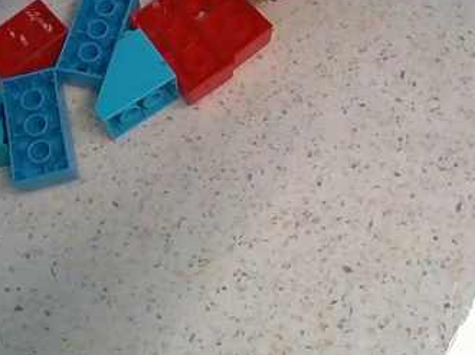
Depth-wise, along the approach, the light blue brick at pixel (140, 82) lies in front of the fingers by 21.3 cm.
With the gripper as reference, the light blue brick at pixel (140, 82) sits to the left.
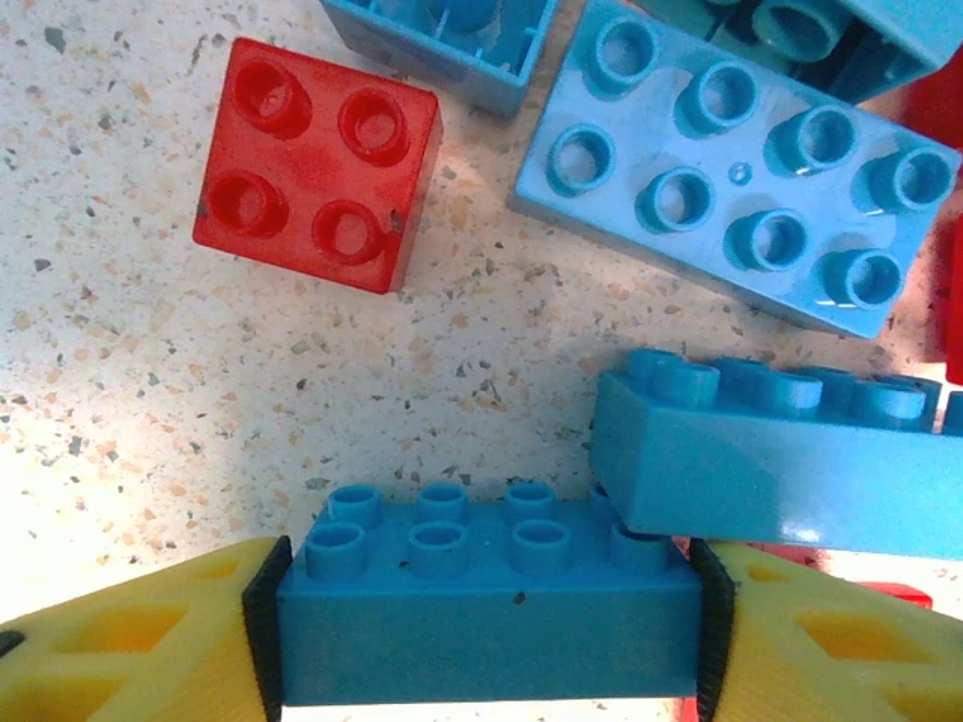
Depth-wise, along the approach, the blue lego at pixel (677, 151) lies in front of the fingers by 2.7 cm.
With the gripper as reference, the blue lego at pixel (677, 151) sits to the right.
